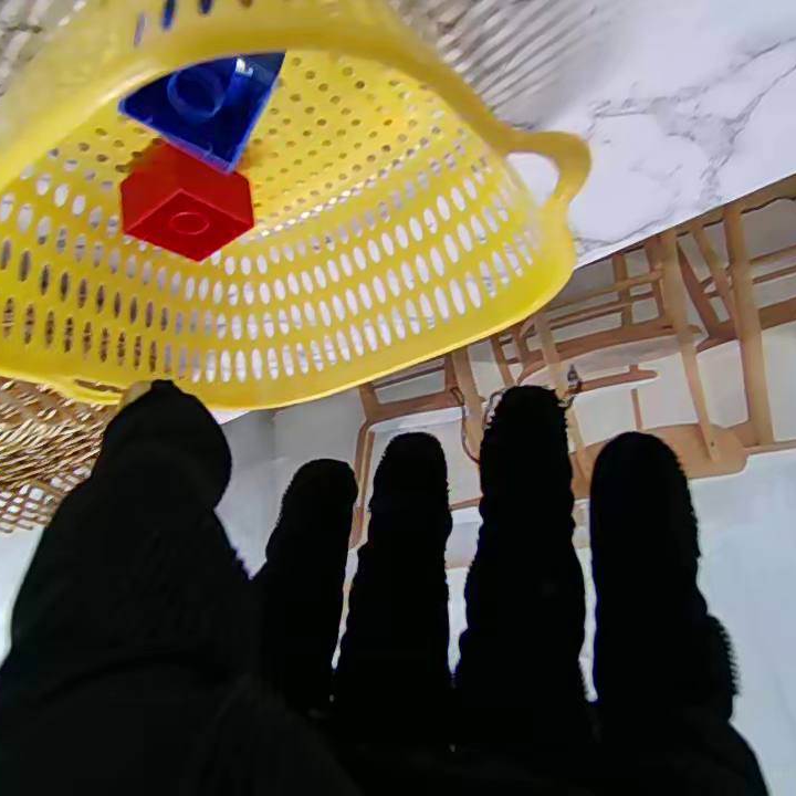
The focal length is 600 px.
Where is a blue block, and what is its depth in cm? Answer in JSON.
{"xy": [201, 106], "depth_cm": 16.1}
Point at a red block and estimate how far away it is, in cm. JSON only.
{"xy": [187, 206], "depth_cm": 19.7}
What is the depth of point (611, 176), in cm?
26.4
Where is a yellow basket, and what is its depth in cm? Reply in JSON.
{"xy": [404, 252], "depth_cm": 23.6}
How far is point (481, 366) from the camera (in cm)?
67.7
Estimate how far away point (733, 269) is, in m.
0.584
